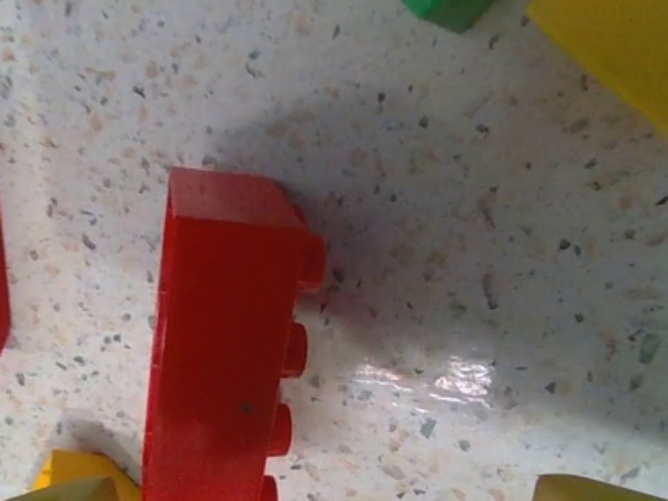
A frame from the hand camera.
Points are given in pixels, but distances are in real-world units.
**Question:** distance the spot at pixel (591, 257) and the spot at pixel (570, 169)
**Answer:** 15 millimetres

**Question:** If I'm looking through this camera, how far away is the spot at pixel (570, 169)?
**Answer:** 102 millimetres

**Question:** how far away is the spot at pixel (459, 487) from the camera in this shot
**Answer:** 122 millimetres

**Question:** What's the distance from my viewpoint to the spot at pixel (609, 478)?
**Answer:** 112 millimetres

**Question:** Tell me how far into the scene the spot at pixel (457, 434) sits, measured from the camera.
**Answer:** 120 millimetres

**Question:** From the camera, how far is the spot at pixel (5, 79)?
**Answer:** 136 millimetres

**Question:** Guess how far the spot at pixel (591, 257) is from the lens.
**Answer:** 104 millimetres

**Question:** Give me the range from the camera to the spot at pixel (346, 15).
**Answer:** 109 millimetres

